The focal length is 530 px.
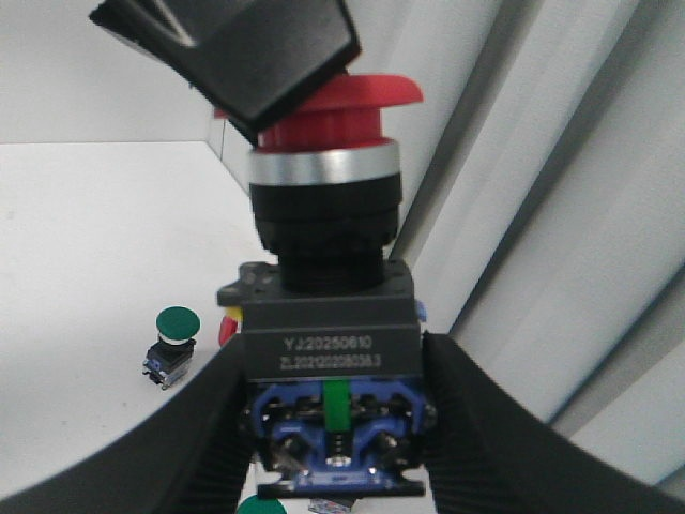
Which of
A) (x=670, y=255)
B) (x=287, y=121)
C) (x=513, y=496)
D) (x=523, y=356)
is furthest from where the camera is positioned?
(x=523, y=356)

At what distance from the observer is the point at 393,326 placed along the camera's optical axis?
0.092m

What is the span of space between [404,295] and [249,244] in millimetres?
640

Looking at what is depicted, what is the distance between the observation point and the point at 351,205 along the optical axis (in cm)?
8.8

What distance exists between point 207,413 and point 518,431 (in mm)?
46

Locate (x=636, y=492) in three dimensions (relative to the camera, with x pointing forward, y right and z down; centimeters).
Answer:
(6.1, 3.4, 2.8)

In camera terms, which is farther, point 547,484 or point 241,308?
point 241,308

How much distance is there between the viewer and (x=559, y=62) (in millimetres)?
385

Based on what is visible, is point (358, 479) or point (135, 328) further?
point (135, 328)

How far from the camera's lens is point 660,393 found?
0.370m

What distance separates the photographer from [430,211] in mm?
544

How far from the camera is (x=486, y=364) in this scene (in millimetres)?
503

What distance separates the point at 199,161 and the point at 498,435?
80.5cm

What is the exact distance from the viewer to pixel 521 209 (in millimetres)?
462

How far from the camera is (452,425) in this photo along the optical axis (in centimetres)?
8.9

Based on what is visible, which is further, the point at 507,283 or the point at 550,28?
the point at 507,283

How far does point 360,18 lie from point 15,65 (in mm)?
417

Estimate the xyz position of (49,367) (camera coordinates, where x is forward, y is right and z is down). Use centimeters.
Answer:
(48.9, -26.6, 11.3)

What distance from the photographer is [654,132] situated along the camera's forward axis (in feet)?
1.148

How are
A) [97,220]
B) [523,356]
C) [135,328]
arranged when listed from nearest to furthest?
[523,356] → [135,328] → [97,220]

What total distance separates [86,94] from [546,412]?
0.674 metres

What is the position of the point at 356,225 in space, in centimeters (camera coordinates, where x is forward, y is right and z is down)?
(9.0, 0.3, -0.3)

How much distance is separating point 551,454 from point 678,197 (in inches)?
13.39
